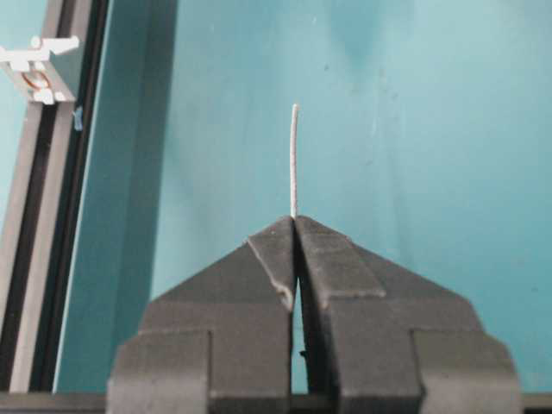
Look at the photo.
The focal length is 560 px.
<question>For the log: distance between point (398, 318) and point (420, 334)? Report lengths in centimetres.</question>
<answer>0.4 cm</answer>
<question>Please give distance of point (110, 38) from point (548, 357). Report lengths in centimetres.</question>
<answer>24.2 cm</answer>
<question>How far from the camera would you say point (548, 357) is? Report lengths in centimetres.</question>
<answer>21.7 cm</answer>
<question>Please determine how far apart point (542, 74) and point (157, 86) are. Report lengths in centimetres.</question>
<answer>18.1 cm</answer>
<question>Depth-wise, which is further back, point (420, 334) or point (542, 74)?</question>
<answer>Point (542, 74)</answer>
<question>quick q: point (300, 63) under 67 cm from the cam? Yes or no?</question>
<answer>Yes</answer>
